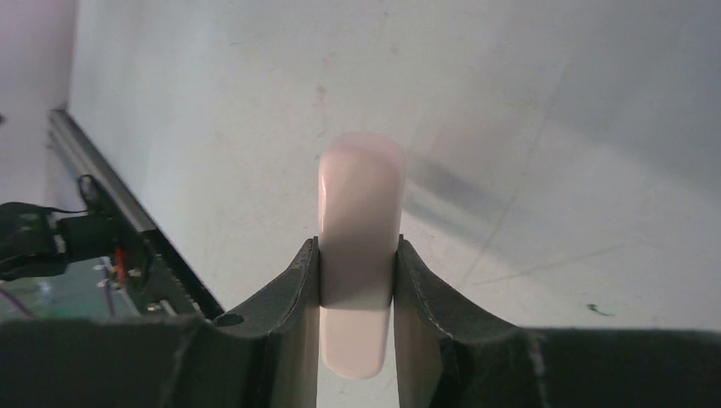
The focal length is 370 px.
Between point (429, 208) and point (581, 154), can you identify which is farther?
point (429, 208)

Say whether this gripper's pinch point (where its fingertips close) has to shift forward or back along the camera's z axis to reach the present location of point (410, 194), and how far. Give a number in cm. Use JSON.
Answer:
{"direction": "forward", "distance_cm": 10.9}

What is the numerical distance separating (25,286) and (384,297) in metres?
0.981

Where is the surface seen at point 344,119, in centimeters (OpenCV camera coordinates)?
(-1.5, -6.6, 28.4)

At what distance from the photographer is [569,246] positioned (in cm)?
20.4

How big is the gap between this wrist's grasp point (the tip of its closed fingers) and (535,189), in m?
0.121

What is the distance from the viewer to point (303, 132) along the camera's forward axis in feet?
1.018

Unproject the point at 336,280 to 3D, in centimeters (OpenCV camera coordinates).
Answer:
(-1.0, 2.7, 13.1)

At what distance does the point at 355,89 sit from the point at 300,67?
0.202 ft

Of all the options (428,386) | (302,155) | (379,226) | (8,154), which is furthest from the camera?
(8,154)

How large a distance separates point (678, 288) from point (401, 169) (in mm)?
164

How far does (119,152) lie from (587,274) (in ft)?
1.908

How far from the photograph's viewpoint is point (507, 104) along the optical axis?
0.215 meters

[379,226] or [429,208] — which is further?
[429,208]

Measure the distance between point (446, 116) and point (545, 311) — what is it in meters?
0.133

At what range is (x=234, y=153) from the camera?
0.366 m

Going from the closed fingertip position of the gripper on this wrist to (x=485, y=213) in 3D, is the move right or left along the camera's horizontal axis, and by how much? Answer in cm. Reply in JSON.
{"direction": "right", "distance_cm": 7.8}

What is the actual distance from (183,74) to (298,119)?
7.30 inches

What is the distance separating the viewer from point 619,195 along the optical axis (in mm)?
188

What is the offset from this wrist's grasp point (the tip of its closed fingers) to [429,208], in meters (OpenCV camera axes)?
(0.047, -0.014, 0.101)

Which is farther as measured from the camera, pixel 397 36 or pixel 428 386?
pixel 397 36

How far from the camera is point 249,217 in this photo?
36.4 centimetres

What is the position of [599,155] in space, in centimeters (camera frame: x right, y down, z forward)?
(12.4, -2.6, 19.1)

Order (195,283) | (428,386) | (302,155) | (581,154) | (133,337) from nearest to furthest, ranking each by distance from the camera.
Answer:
(133,337), (428,386), (581,154), (302,155), (195,283)

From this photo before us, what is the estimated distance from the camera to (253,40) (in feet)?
1.092

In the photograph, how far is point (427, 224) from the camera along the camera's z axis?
253 millimetres

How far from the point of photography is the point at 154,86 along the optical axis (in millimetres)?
444
